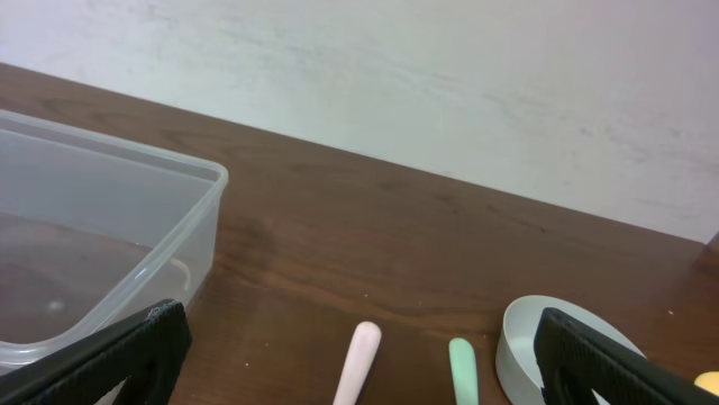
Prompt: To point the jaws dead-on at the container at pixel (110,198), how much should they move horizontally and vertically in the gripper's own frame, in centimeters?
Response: 22.2 centimeters to the left and 6.2 centimeters down

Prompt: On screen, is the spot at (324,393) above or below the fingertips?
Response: below

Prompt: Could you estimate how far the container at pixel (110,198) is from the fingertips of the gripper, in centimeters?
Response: 32.1 centimeters

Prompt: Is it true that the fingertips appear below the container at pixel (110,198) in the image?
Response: yes

